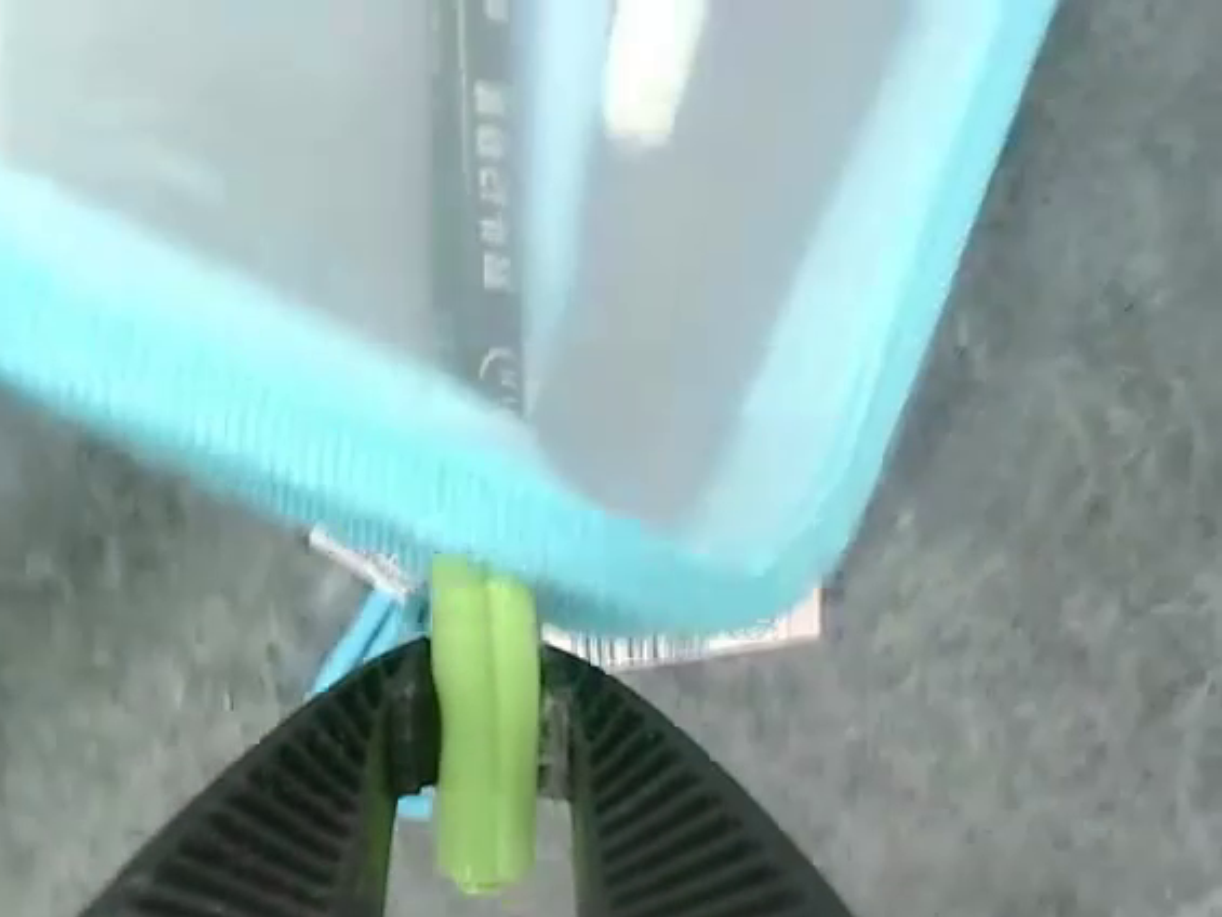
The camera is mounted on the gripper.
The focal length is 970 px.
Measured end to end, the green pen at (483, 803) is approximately 4 cm.
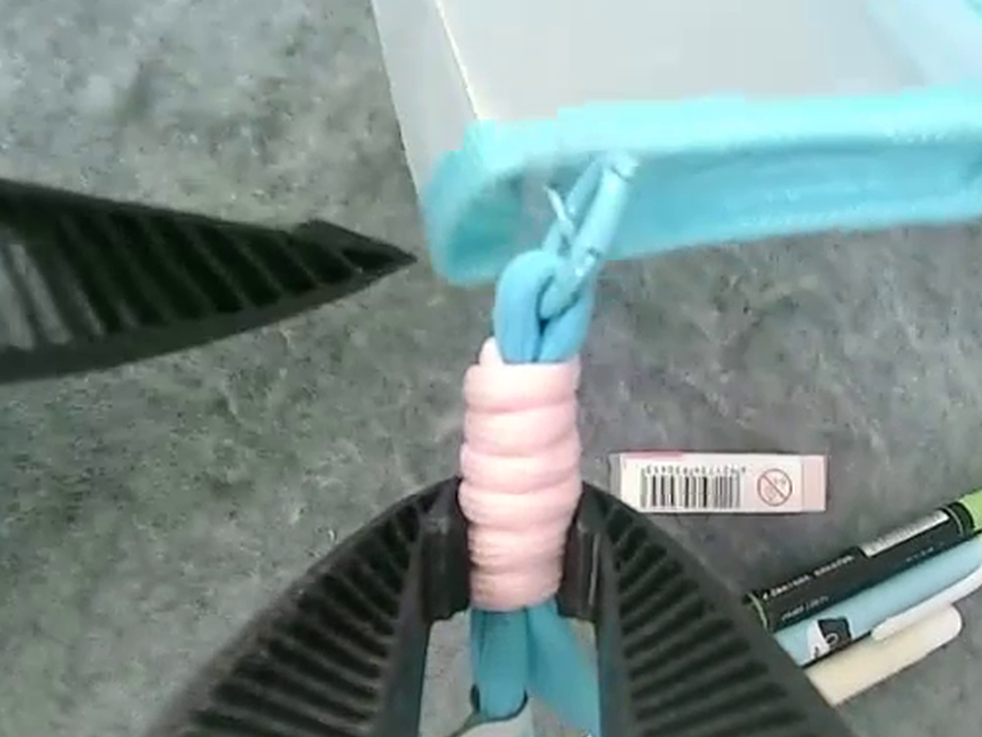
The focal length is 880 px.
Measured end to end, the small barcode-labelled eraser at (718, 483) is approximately 6 cm.
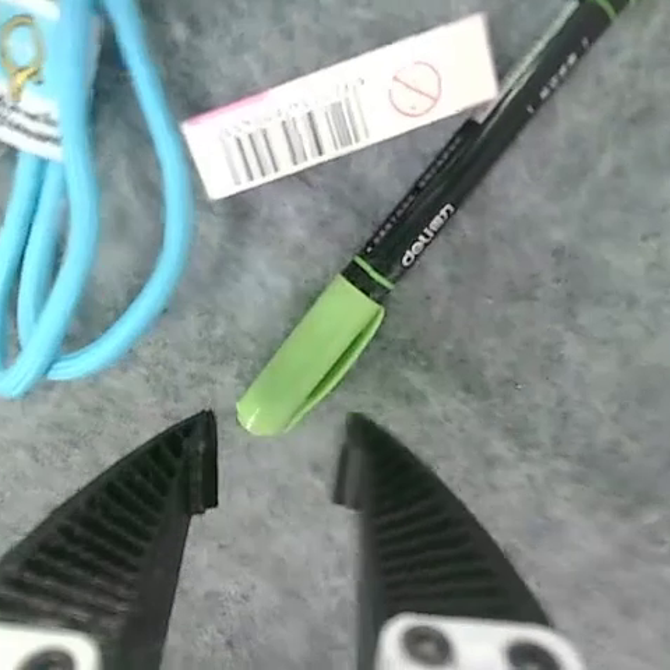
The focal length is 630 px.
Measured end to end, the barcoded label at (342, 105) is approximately 6 cm.
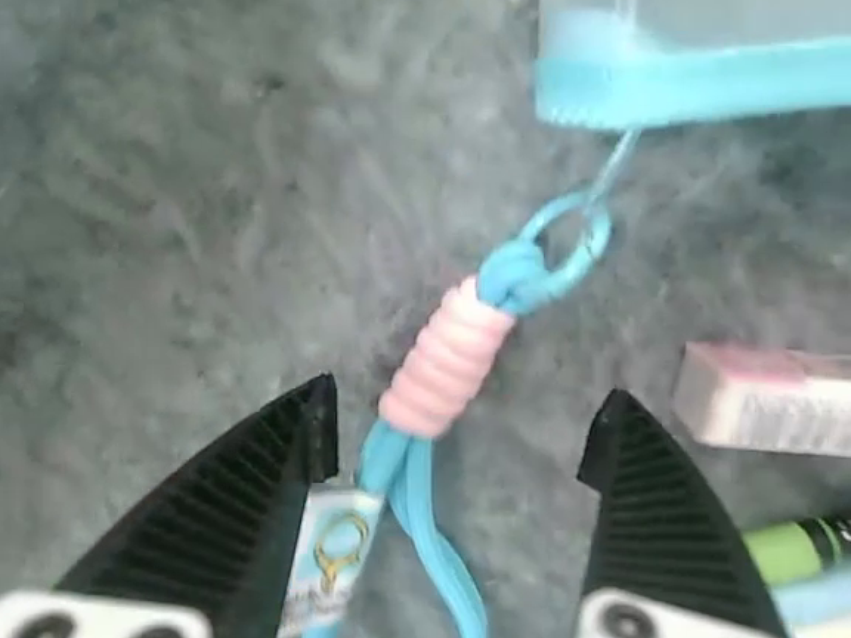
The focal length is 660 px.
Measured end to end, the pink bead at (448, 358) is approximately 3 cm.
